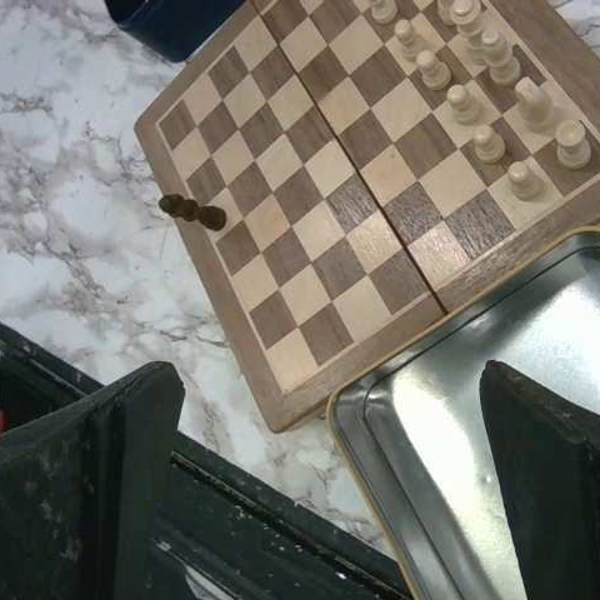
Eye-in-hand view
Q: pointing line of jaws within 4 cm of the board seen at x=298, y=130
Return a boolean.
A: False
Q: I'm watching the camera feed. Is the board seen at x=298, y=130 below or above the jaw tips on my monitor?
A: The board seen at x=298, y=130 appears above the jaw tips in the camera image.
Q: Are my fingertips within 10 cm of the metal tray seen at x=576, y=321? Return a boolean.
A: False
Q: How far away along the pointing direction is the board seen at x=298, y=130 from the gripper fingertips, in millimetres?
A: Still 250 mm.
